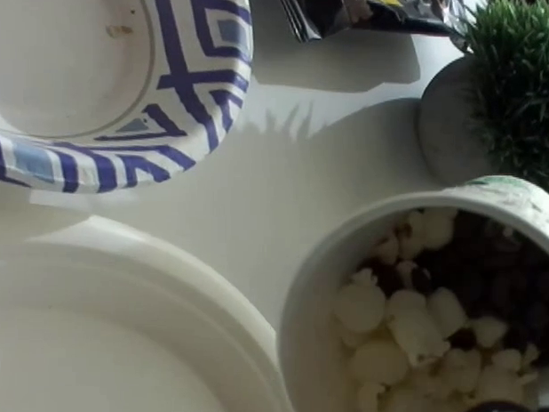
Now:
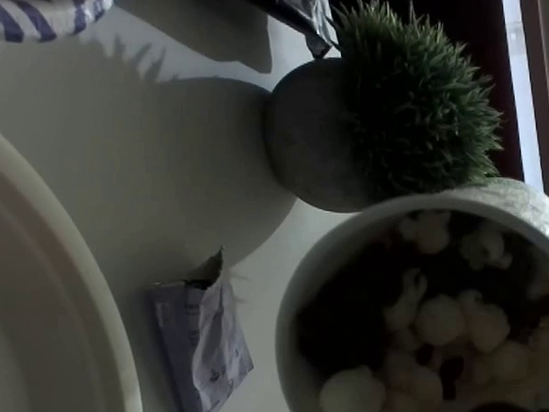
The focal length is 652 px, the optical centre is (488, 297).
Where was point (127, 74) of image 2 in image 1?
[281, 141]
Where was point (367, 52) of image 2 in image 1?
[486, 56]
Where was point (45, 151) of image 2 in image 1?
[222, 233]
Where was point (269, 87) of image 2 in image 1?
[418, 94]
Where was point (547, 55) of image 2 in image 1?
out of view
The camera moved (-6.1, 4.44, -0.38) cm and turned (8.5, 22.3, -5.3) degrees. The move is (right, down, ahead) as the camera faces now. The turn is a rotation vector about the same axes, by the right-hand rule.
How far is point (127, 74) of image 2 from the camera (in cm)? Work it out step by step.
Match in image 1: (281, 141)
Lens distortion: small
Corrected for the turn = (281, 141) rotated by (-8.5, -22.3, 5.3) degrees = (-29, 182)
Disparity in x = -29 - 127 = -156 px
Pixels from centre = -29 - 488 = -517 px
Depth = (focal length · move right - pixels from centre · move ahead) / disparity = (652 · (-6.1) - (-517) · (-0.38)) / (-156) = (-3977.2 - 196.46) / (-156) = -4173.66 / (-156) = 26.8 cm
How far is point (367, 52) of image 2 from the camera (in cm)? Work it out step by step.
Match in image 1: (486, 56)
Lens distortion: small
Corrected for the turn = (486, 56) rotated by (-8.5, -22.3, 5.3) degrees = (244, 137)
Disparity in x = 244 - 367 = -123 px
Pixels from centre = 244 - 488 = -244 px
Depth = (focal length · move right - pixels from centre · move ahead) / disparity = (652 · (-6.1) - (-244) · (-0.38)) / (-123) = (-3977.2 - 92.72) / (-123) = -4069.92 / (-123) = 33.1 cm
